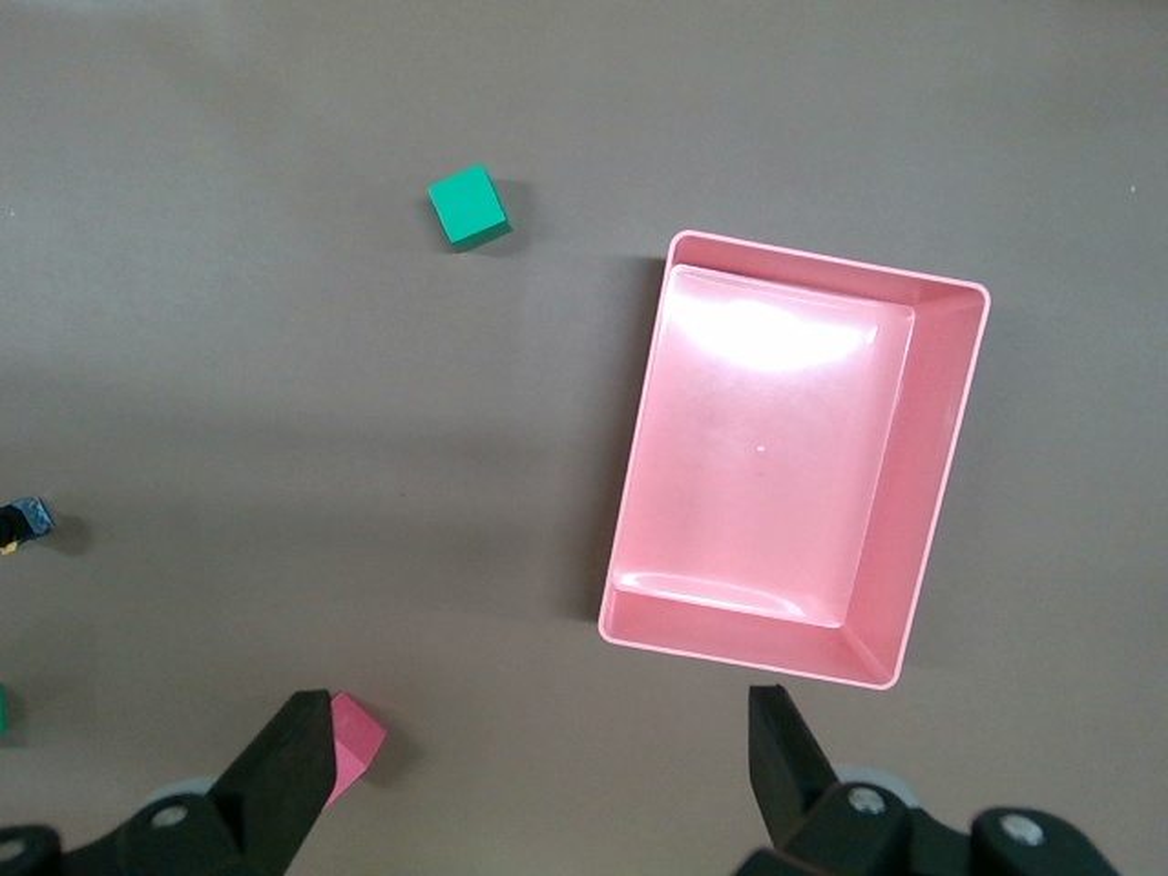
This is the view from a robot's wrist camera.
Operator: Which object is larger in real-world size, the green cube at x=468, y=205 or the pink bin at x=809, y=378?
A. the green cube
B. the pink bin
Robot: B
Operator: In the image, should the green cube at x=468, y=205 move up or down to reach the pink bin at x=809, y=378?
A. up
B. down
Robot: B
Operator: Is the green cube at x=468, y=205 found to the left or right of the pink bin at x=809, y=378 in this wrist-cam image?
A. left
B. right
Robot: A
